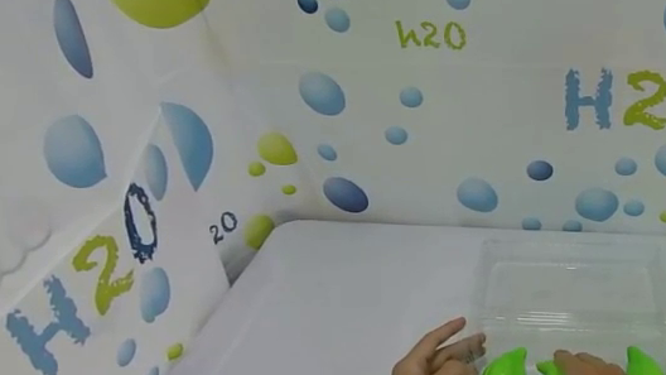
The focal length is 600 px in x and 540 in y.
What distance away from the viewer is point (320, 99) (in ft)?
2.508

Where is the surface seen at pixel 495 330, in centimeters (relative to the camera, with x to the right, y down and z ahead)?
(17.0, 17.2, 62.9)

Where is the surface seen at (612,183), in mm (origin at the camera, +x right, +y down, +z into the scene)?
(347, -10, 712)

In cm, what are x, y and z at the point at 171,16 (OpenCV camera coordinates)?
(-15.9, -19.8, 74.1)

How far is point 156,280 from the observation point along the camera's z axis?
0.654m

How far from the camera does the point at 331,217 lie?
90.4 cm

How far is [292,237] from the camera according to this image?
88.6 centimetres

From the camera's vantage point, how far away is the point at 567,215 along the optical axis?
0.759 metres

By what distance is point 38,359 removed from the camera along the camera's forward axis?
0.512 meters

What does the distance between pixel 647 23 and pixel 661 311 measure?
0.352m

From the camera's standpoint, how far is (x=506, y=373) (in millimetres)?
538

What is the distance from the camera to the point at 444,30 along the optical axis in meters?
0.663

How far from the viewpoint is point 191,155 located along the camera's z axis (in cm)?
78.9
